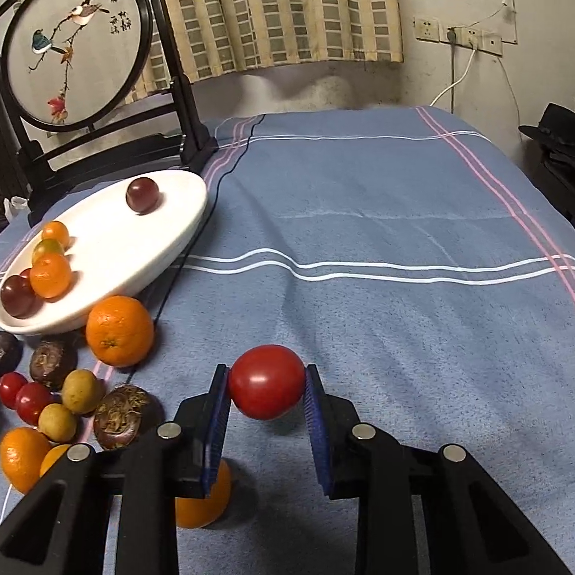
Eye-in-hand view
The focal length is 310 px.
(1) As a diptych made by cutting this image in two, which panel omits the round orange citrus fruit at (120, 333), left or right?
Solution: Right
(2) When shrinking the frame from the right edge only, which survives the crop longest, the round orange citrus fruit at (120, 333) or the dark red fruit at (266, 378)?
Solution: The round orange citrus fruit
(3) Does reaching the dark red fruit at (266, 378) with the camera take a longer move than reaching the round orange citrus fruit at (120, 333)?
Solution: No
